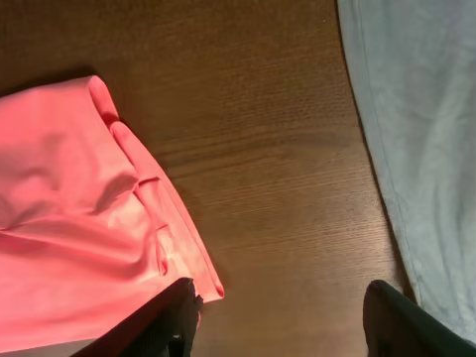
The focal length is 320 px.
[INFO] L/R of the pink cloth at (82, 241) w.r.t. gripper: Left.
[INFO] jaw tips to the pink cloth forward along the approach axis: 12.6 centimetres.
